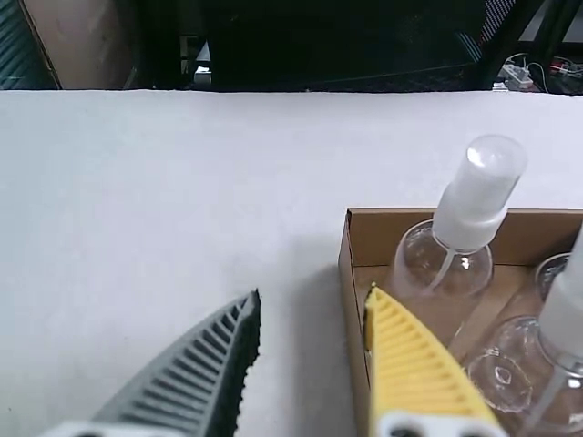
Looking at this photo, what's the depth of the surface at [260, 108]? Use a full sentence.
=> Measured from the camera, the surface at [260, 108] is 429 millimetres away.
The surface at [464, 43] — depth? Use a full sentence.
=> The surface at [464, 43] lies at roughly 623 millimetres from the camera.
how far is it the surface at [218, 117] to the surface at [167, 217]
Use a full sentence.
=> The actual distance between the surface at [218, 117] and the surface at [167, 217] is close to 141 millimetres.
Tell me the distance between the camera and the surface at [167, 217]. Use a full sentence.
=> Judging by eye, the surface at [167, 217] is 320 millimetres from the camera.
